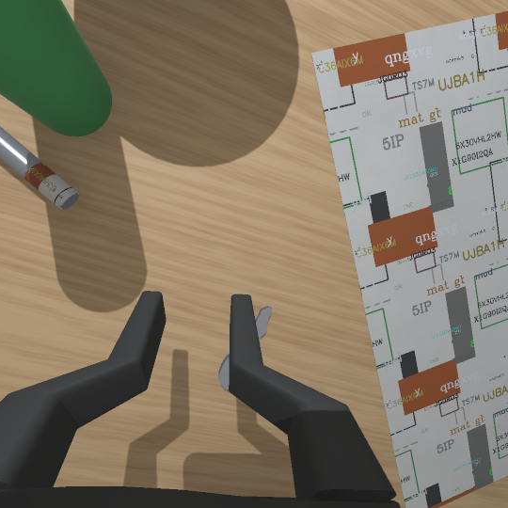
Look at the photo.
1. The cylinder sideways from the fingers: how far? Report lengths in mm.
Best guess: 43 mm to the left.
2. How far ahead of the fingertips is the sheet of paper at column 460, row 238, measured along the gripper's pointing direction? Report lengths in mm.
About 71 mm.
3. What's the distance between the gripper's fingertips and the battery? Report lengths in mm.
It measures 95 mm.
